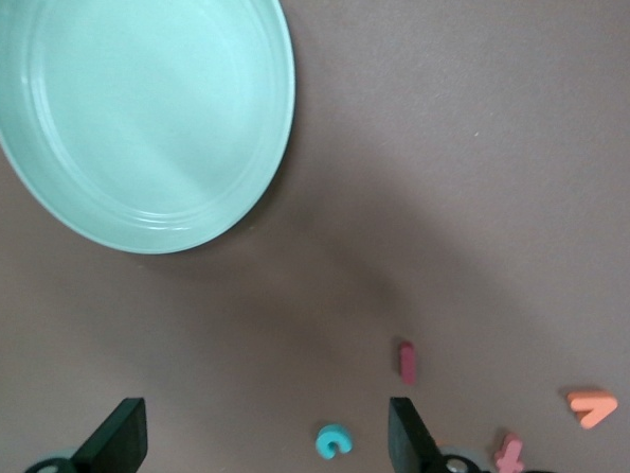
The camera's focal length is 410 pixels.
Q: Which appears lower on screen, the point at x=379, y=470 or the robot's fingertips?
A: the point at x=379, y=470
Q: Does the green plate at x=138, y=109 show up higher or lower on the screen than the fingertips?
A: higher
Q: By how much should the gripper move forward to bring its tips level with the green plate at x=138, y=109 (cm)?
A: about 10.6 cm
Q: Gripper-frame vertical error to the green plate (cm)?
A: up 14.2 cm
